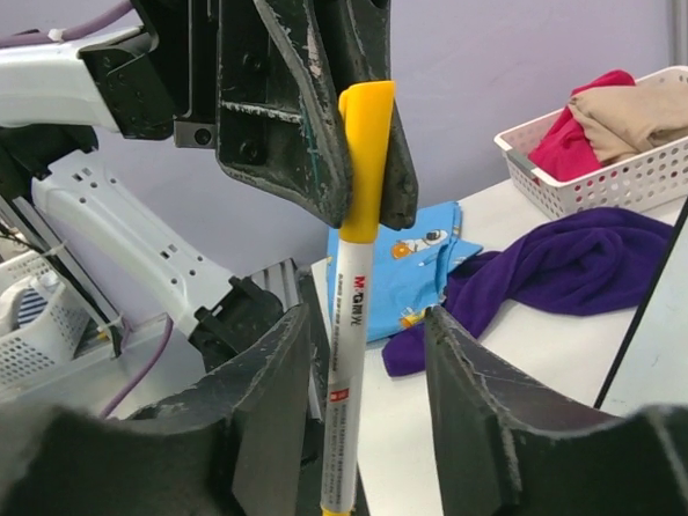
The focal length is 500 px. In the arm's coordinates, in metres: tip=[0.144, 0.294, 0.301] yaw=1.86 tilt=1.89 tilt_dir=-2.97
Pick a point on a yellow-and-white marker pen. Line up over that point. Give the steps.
Yellow-and-white marker pen: pixel (366, 97)
Spot straight below the gripper: (367, 314)
Offset right in the picture ~ 0.021 m
Offset up in the picture ~ 0.006 m
Picture right, in the arm's axes = (cos(yaw), sin(yaw)) = (cos(1.86), sin(1.86)) = (-0.285, 0.958)
Picture up, in the arm's axes = (-sin(yaw), cos(yaw)) = (-0.958, -0.285)
Move = offset right * picture right + offset up * picture up = 0.021 * (-0.285, 0.958) + 0.006 * (-0.958, -0.285) = (-0.012, 0.018) m
Goal = tip + move = (0.144, 0.294) + (-0.012, 0.018) = (0.132, 0.312) m
Distance to move = sqrt((-0.012)**2 + 0.018**2) = 0.022 m
Lined up already (within 0.02 m)? 0.022 >= 0.02, so no
